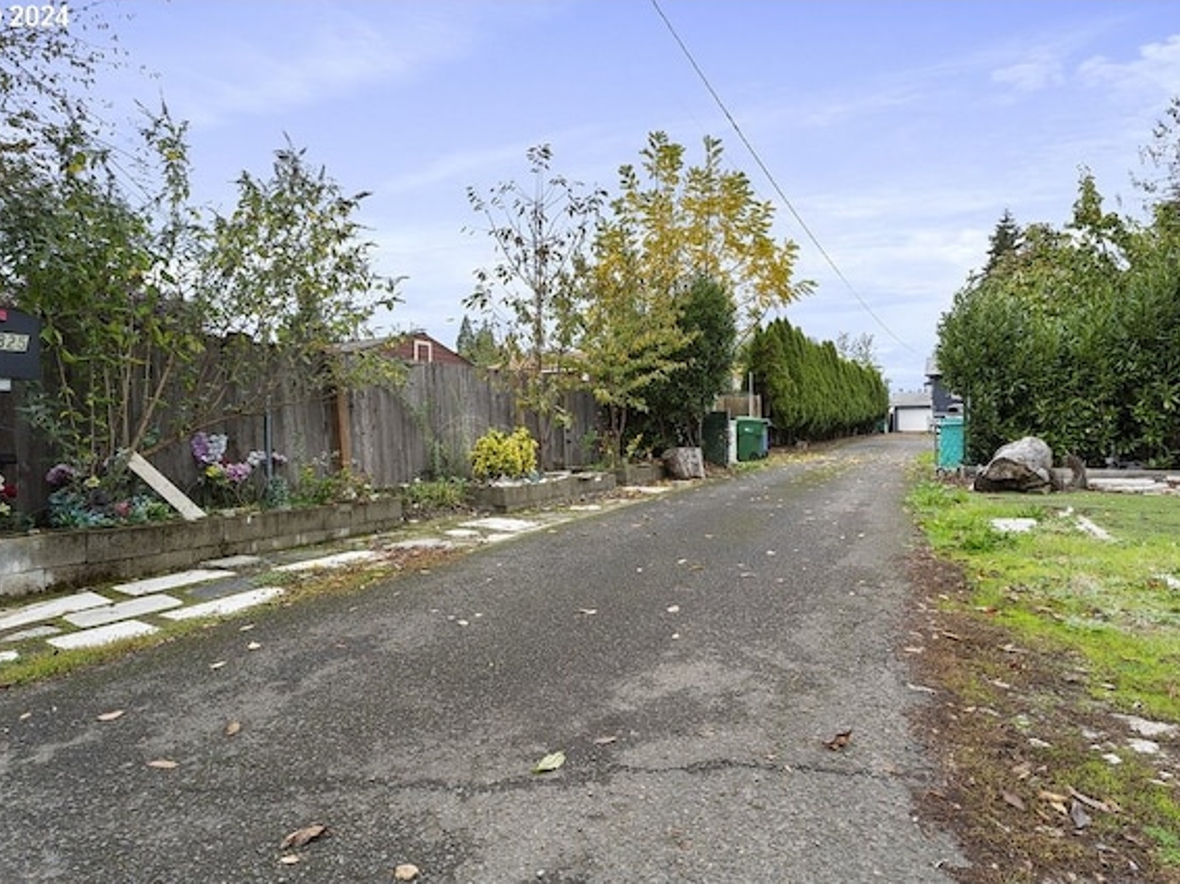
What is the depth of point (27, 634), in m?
3.85
